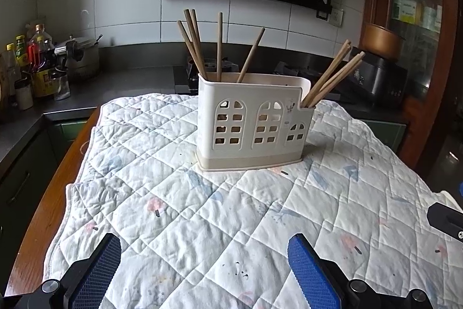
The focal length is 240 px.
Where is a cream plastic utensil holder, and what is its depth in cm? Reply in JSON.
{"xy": [252, 124], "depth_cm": 34.7}
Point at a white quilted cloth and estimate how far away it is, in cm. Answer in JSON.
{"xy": [204, 305], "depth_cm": 21.0}
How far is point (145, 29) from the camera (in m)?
0.993
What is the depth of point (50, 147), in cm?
69.7
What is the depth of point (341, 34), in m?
1.084
